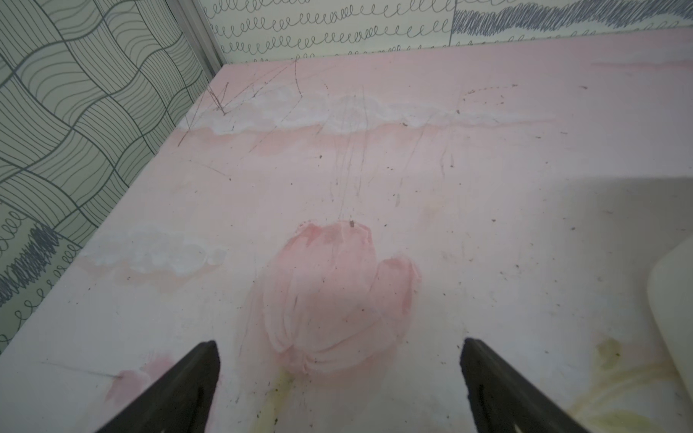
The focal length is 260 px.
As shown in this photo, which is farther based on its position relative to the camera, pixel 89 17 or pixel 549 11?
pixel 549 11

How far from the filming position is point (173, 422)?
73mm

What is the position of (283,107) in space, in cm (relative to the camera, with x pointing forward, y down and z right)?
(32.3, -13.1, -8.0)

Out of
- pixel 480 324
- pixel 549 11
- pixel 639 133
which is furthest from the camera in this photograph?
pixel 549 11

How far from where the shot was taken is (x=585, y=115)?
0.242 m

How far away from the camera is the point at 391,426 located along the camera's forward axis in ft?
0.453

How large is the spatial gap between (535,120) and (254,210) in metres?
0.277

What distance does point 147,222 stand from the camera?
9.65 inches

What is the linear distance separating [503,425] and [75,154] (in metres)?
0.394

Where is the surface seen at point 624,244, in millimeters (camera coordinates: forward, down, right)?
(174, 17, 183)

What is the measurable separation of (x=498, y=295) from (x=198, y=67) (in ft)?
1.609

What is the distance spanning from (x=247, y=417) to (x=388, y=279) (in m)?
0.114

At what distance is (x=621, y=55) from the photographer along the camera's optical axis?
0.924 ft

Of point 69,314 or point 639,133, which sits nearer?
point 69,314

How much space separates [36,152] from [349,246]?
303mm

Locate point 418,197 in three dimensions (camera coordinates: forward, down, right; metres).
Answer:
(0.216, -0.015, 0.060)

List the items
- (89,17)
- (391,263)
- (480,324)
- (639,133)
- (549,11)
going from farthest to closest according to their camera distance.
(549,11) → (89,17) → (639,133) → (391,263) → (480,324)

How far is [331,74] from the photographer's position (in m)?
0.352

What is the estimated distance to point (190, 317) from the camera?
0.602 feet

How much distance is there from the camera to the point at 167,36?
35.6 centimetres

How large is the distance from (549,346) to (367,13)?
404 millimetres

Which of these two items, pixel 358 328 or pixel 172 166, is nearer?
pixel 358 328

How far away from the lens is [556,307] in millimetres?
159
